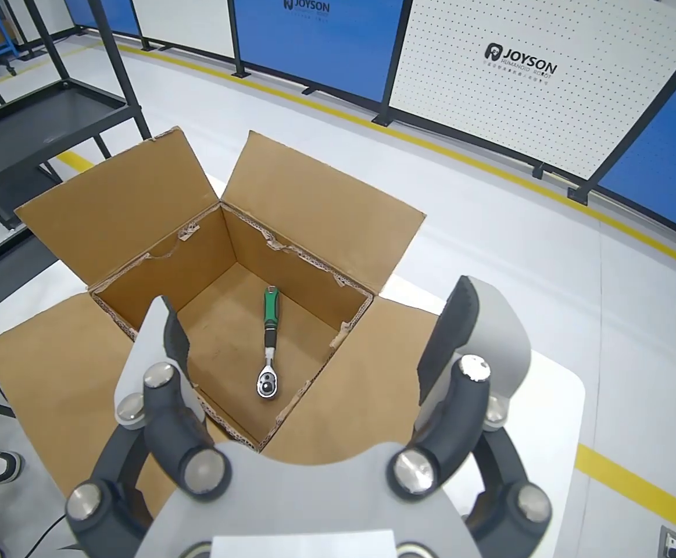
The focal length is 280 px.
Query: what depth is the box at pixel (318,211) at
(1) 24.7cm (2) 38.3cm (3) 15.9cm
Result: 2
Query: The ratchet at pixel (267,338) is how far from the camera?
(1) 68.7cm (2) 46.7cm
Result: 2
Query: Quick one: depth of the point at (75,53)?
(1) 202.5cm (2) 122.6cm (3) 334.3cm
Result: 1
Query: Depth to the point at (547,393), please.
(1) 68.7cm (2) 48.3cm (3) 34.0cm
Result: 2
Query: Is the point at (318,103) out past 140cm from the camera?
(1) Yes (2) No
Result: 1
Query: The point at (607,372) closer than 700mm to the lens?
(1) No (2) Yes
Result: 1
